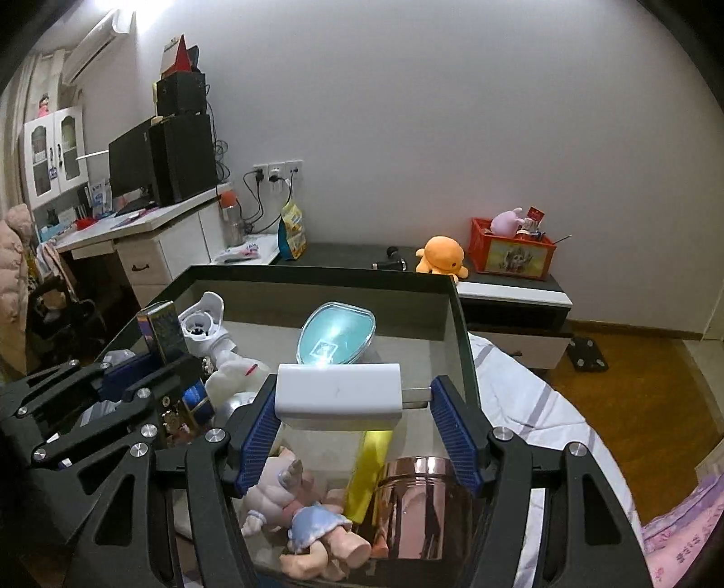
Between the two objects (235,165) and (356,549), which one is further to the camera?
(235,165)

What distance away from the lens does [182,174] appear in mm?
847

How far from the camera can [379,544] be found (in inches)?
3.41

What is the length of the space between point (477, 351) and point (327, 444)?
151 mm

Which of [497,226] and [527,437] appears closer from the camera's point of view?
[527,437]

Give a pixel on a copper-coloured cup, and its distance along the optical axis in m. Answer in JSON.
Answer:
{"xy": [423, 511], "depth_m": 0.096}

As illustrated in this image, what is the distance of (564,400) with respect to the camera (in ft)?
0.577

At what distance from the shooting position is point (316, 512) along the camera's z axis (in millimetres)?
99

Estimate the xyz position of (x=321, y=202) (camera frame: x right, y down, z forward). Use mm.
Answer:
(-150, -464, 1136)

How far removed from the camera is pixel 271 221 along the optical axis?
1206 millimetres

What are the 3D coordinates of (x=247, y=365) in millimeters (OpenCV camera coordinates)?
(-67, 34, 160)

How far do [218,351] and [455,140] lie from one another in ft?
3.593

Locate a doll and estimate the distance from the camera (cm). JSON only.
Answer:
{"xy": [308, 511], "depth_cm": 9.9}

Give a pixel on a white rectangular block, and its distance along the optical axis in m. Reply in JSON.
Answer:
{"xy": [338, 398], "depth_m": 0.098}

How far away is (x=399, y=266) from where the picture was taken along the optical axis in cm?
97.7

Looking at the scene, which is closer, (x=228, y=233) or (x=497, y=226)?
(x=497, y=226)

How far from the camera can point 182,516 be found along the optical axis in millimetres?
111

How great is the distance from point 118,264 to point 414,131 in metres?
2.240

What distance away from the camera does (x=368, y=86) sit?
0.819 meters

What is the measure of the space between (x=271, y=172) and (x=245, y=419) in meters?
1.228

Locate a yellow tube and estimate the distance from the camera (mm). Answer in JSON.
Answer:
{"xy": [369, 471], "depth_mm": 127}
